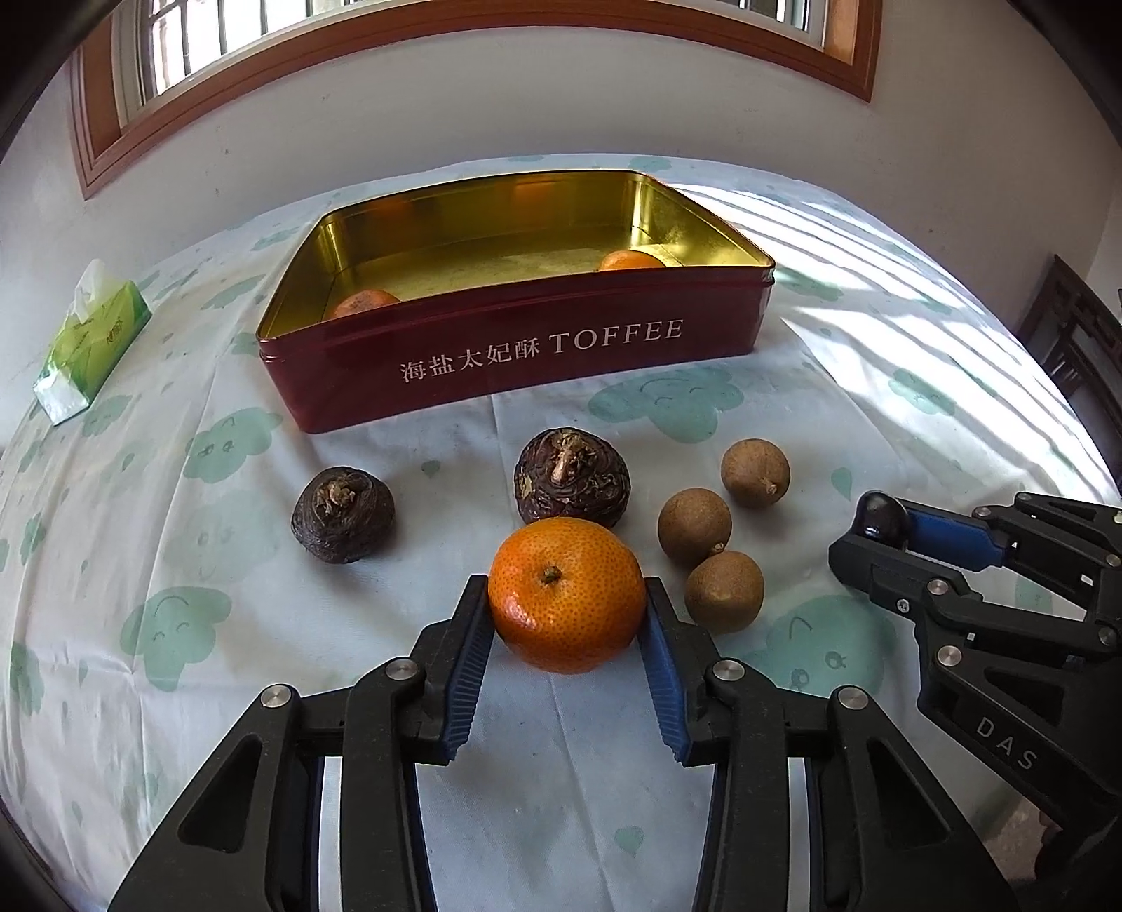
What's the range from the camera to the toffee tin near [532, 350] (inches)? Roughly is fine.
7 in
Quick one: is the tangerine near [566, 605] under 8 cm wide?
yes
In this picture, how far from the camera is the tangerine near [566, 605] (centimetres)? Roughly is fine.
9 cm
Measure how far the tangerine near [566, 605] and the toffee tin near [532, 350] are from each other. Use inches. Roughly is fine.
4 in
